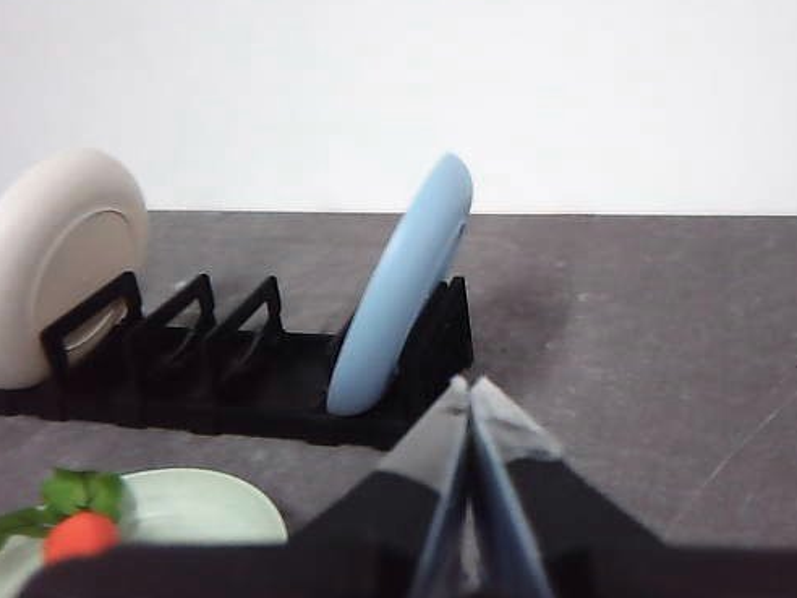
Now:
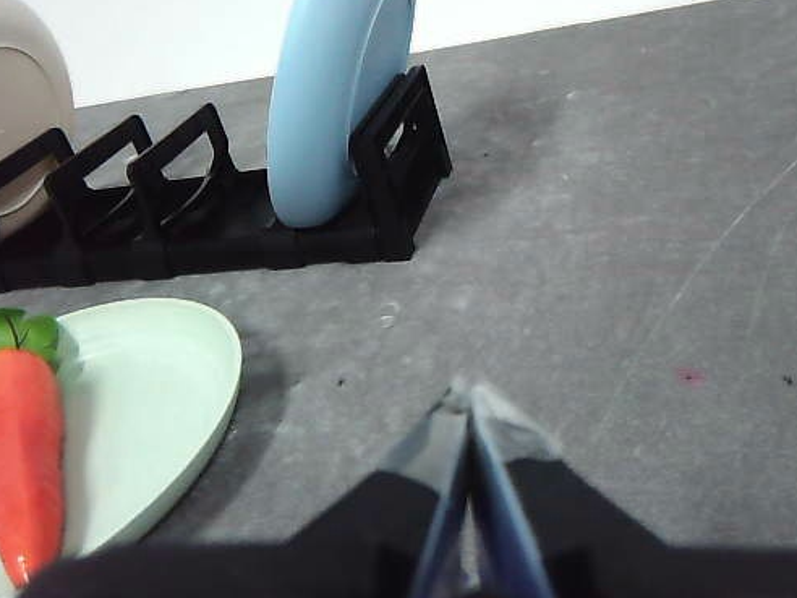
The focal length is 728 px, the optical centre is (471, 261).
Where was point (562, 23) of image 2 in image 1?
[579, 212]
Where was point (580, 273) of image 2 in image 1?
hidden
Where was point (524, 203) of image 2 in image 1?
[535, 412]
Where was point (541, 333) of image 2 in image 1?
hidden
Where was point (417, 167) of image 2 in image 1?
[445, 362]
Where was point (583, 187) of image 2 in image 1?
[588, 405]
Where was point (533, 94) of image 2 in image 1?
[549, 289]
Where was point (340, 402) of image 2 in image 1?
out of view
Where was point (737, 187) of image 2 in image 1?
[718, 434]
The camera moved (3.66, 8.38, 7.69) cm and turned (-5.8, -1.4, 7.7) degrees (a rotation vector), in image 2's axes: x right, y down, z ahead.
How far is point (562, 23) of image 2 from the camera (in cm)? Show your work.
In image 1: (579, 212)
Lens distortion: small
Corrected for the turn = (579, 212) rotated by (5.8, 1.4, -7.7) degrees = (586, 122)
Shift in y = 122 − 23 = 99 px
Pixels from centre = 122 − 261 = -139 px
Depth = (focal length × move down − pixels from centre × move ahead) ÷ shift = (728 × 8.38 − (-139) × 7.69) ÷ 99 = (6100.64 − (-1068.91)) ÷ 99 = 7169.55 ÷ 99 = 72.4 cm
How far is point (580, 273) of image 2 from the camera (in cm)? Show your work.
In image 1: hidden, so can't triangulate
Estimated depth ≈ 37.7 cm
